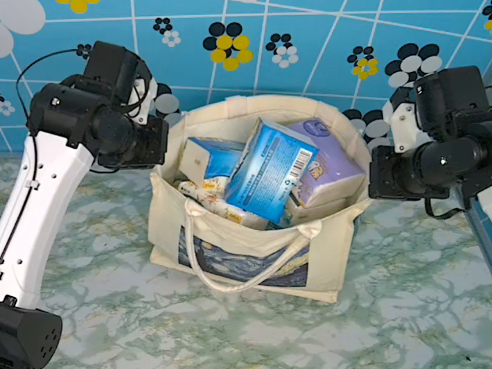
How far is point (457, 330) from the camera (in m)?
0.94
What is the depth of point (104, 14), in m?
0.99
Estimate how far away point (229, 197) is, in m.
0.78
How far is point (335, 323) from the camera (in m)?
0.95
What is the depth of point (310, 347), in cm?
92.7
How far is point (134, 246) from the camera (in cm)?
106.5
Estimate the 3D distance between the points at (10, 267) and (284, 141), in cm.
41.8
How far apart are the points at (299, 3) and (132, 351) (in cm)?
72.6
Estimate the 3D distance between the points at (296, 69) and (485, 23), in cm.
36.9
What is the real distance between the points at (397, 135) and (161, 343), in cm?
54.1
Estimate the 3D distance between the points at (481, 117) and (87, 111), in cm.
41.5
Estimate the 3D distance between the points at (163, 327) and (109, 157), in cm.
41.2
